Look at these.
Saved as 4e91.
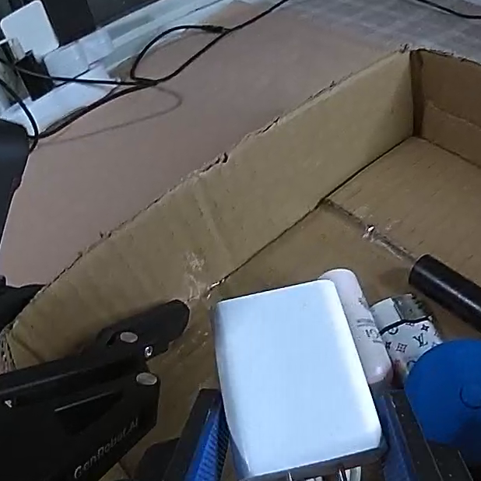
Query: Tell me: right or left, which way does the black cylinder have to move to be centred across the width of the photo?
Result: Left
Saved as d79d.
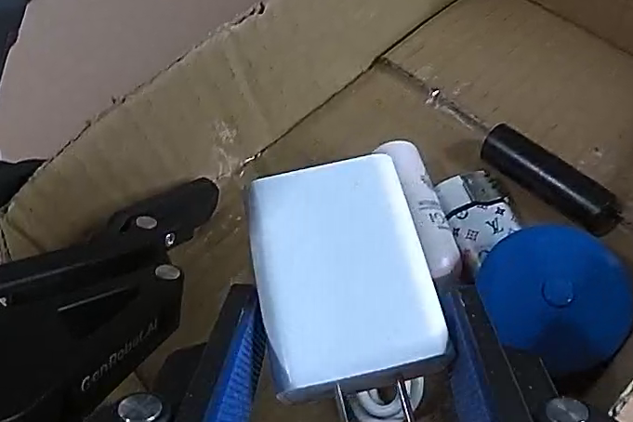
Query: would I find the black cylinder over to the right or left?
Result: Right
